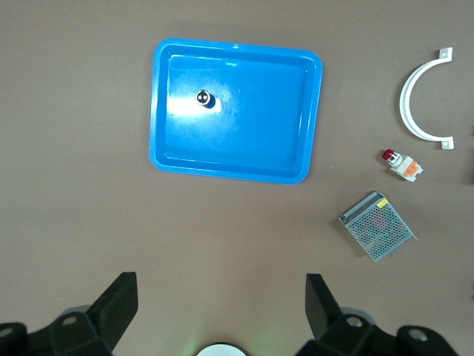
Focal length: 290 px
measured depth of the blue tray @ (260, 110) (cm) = 60
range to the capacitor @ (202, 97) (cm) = 55
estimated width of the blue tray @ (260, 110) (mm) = 336
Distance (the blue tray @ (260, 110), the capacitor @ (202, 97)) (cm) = 13
